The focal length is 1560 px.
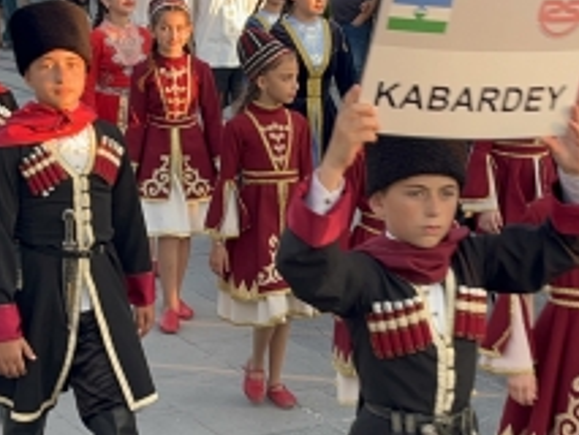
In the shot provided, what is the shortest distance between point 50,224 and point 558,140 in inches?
87.7

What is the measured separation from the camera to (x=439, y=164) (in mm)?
3640

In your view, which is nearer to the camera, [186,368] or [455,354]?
[455,354]

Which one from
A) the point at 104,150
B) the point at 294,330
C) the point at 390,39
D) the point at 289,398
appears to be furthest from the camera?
the point at 294,330

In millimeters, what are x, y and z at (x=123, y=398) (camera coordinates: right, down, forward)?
(-563, 615, 5335)

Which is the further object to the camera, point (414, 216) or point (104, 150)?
point (104, 150)

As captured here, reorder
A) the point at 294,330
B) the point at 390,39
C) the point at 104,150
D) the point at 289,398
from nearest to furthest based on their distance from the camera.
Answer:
the point at 390,39 → the point at 104,150 → the point at 289,398 → the point at 294,330

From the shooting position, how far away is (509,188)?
754 centimetres

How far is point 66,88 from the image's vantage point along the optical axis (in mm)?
5342

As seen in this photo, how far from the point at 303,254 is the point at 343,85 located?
5.72 metres

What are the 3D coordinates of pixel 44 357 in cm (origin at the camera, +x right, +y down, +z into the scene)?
(-83, 48, 536)

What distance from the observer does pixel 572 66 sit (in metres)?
3.50

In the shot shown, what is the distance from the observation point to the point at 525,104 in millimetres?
3458

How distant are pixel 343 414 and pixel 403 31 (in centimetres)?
406

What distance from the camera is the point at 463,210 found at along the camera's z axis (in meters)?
7.50

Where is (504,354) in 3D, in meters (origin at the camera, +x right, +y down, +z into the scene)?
(0.67, 0.43, 4.84)

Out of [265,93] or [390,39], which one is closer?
[390,39]

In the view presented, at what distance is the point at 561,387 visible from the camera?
5.01m

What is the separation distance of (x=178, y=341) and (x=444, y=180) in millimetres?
4923

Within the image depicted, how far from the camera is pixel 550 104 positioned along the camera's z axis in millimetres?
3504

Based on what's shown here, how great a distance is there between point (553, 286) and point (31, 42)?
6.33 ft

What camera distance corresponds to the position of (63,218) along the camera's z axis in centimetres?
535

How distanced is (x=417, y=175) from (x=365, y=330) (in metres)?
0.39
